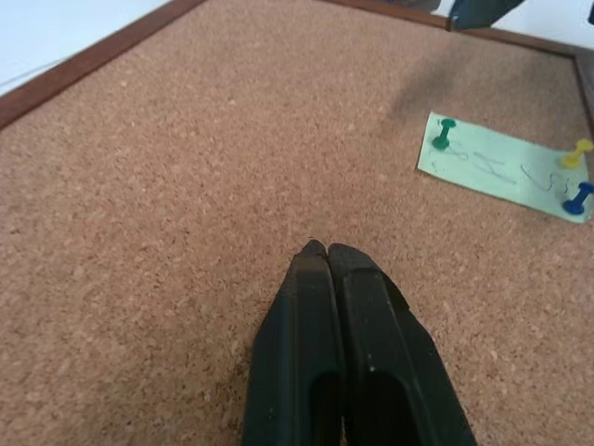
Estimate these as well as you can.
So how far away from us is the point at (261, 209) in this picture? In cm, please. around 13.9 centimeters
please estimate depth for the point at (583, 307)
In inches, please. around 4.8 inches
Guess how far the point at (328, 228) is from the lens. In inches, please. around 5.4 inches
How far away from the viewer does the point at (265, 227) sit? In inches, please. around 5.3 inches
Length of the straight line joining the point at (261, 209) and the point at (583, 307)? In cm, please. around 11.7 centimeters
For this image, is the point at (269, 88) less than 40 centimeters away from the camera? yes
